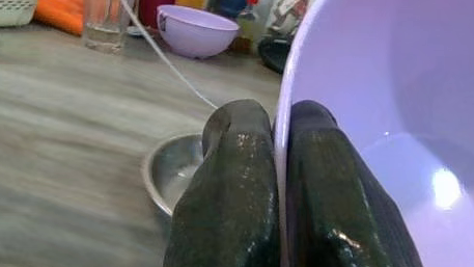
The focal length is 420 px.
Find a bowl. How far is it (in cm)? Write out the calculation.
Pixel: (196, 33)
Edge pixels: (158, 25), (231, 42)
Size in the image = sqrt((231 - 158)**2 + (42 - 25)**2) = 75 px
True size ~ 12.1 cm
Depth = focal length * true size / size in the image = 420 * 12.1 / 75 = 67.8 cm
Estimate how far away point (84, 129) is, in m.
0.372
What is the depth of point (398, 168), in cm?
14.0
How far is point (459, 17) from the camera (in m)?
0.132
